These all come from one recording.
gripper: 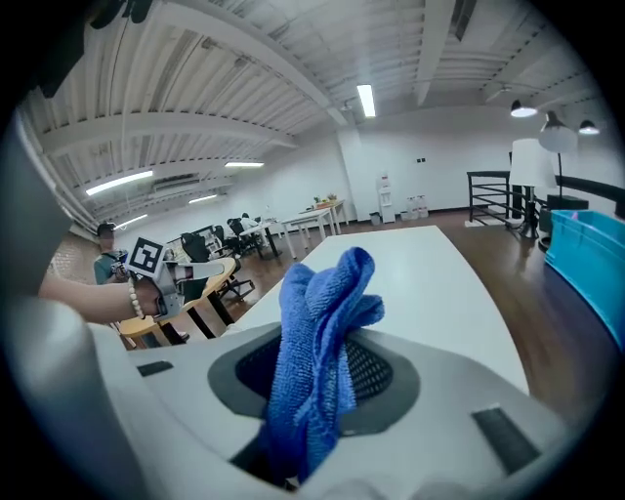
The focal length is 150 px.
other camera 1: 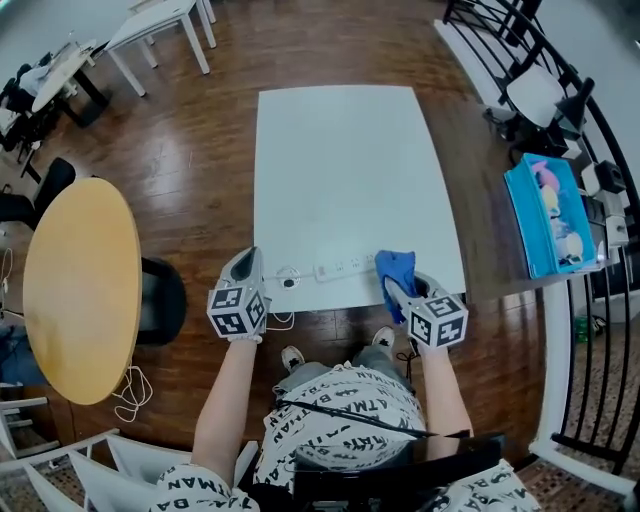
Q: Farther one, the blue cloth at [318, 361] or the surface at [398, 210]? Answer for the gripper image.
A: the surface at [398, 210]
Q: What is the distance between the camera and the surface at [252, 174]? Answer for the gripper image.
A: 4.72 m
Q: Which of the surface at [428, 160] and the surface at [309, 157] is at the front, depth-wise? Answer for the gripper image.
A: the surface at [428, 160]
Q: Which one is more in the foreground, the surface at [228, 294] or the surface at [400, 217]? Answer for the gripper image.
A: the surface at [228, 294]
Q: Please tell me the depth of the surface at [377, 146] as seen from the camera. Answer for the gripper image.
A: 2.96 m
